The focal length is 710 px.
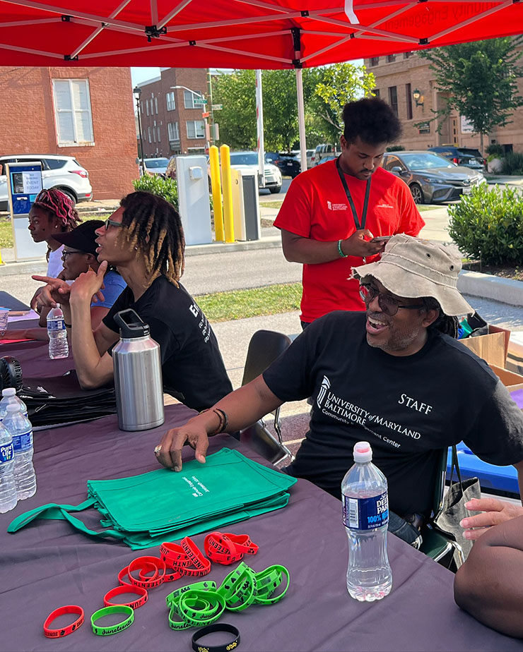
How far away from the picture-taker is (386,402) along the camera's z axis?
220 cm

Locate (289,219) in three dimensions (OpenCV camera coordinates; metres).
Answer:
(0.15, -0.57, 3.79)

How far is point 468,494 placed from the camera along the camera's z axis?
2.13 metres

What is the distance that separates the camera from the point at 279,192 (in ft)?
89.8

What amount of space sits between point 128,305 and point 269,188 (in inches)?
916

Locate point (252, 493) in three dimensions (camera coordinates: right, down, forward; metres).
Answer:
(-0.02, 0.46, 1.97)

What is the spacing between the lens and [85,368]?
2926 mm

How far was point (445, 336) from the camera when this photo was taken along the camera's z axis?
2246 mm

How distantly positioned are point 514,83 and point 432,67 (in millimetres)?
5909

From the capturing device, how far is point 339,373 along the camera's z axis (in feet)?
7.64

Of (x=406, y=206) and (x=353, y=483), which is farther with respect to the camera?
(x=406, y=206)

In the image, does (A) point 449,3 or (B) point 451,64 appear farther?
(B) point 451,64

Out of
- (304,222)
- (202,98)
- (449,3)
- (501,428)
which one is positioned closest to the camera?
(501,428)

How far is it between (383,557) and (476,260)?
878cm

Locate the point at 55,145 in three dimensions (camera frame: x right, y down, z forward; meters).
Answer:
(-7.67, -6.73, 26.53)

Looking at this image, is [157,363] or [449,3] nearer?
[157,363]

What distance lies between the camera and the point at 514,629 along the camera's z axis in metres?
1.34

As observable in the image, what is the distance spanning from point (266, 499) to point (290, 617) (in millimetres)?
528

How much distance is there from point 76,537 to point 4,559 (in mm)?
186

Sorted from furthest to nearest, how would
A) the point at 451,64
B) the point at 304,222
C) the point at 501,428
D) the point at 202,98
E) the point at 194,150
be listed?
the point at 194,150, the point at 451,64, the point at 202,98, the point at 304,222, the point at 501,428

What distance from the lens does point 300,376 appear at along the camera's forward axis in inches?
97.8

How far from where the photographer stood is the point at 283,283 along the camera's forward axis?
10188mm

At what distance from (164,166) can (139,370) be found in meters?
35.6
